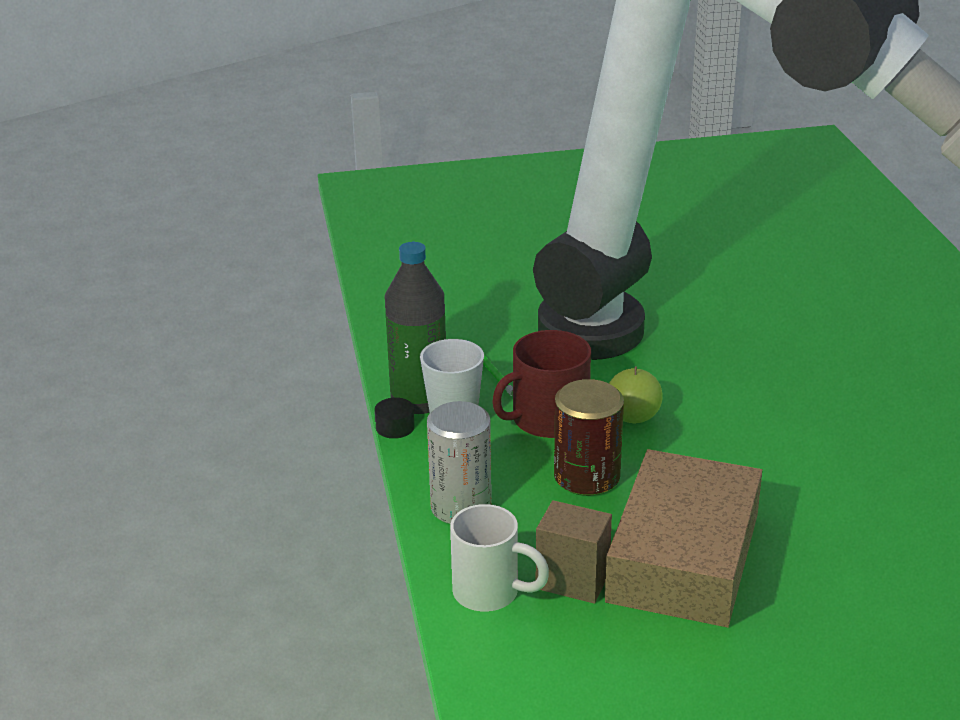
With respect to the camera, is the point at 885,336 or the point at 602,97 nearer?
the point at 602,97

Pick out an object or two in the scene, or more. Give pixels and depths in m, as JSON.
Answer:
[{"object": "box", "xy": [574, 550], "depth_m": 1.420}]

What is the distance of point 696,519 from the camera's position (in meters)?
1.458

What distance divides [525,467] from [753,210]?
72.3 cm

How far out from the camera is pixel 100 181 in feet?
12.652

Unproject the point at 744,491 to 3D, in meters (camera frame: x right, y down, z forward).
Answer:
(0.273, 0.136, 1.495)

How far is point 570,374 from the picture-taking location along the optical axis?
164.3 cm

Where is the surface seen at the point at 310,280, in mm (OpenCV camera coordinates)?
(-396, -186, 3389)

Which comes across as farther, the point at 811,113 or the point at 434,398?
the point at 811,113

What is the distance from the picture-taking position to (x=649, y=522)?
1.455 meters

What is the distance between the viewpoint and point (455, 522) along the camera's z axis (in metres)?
1.434

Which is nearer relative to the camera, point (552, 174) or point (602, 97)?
point (602, 97)

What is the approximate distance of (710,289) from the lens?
77.51 inches

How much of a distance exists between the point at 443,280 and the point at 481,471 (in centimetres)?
53.4

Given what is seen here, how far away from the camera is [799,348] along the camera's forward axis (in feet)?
6.036

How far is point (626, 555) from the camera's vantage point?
4.636 feet

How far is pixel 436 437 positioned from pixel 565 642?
250 mm

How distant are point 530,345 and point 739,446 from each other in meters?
0.270
